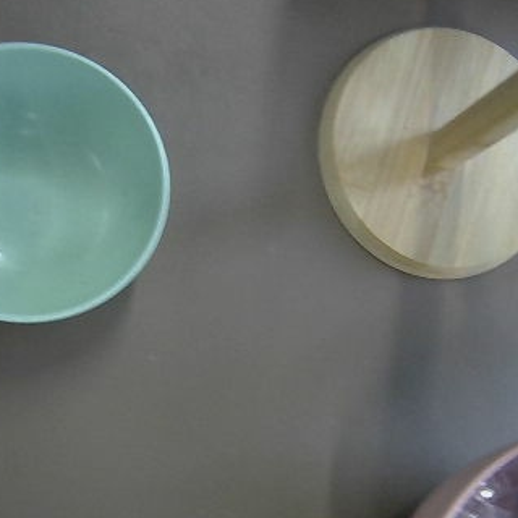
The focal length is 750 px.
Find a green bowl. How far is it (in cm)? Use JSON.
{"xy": [20, 178], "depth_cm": 39.2}
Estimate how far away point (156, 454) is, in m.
0.406
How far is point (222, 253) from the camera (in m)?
0.420
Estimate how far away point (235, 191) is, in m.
0.423
